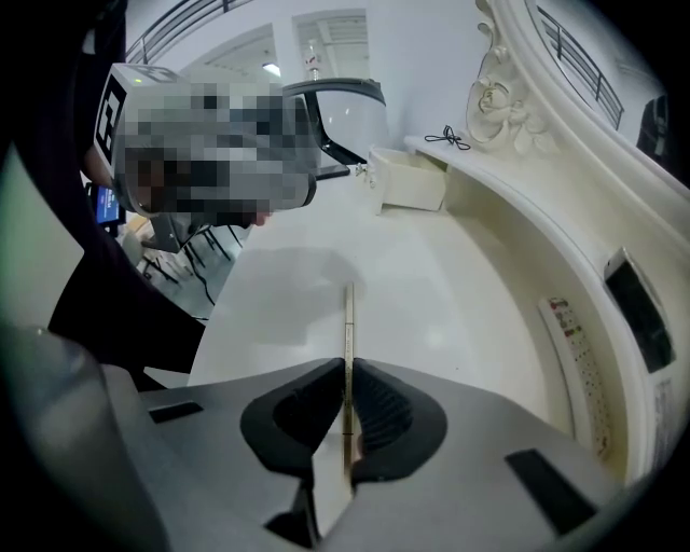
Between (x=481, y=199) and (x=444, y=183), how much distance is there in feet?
0.259

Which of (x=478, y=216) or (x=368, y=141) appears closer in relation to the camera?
(x=478, y=216)

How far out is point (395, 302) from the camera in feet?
0.459

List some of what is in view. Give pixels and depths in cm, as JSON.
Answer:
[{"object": "thin makeup stick", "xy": [348, 314], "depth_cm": 13.5}]

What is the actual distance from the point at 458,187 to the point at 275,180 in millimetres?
251

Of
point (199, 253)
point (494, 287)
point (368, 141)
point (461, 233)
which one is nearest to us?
point (494, 287)

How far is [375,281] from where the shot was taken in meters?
0.156

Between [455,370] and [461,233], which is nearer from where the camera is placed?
[455,370]

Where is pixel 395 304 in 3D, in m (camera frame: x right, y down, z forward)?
(0.040, 0.022, 0.139)

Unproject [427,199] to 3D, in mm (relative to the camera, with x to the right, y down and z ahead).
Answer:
(119, -121, 220)

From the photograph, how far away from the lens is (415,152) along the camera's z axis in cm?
26.6

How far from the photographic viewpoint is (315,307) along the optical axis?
0.142 metres

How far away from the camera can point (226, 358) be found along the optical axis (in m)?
0.113

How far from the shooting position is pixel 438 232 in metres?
0.201

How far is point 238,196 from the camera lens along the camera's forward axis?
7.8cm

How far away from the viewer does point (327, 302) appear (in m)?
0.144

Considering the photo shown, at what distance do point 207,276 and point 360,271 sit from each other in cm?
166.8

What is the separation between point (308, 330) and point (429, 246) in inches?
6.45
